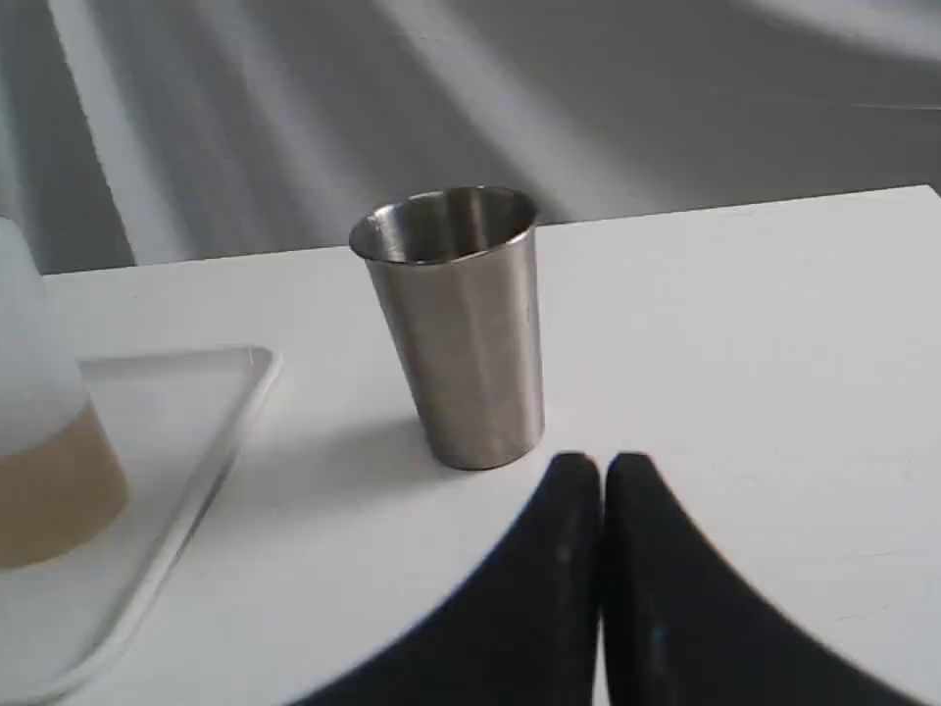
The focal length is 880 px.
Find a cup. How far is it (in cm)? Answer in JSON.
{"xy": [460, 323], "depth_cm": 40.0}
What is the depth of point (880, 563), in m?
0.37
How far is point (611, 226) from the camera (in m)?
0.72
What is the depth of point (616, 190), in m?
1.02
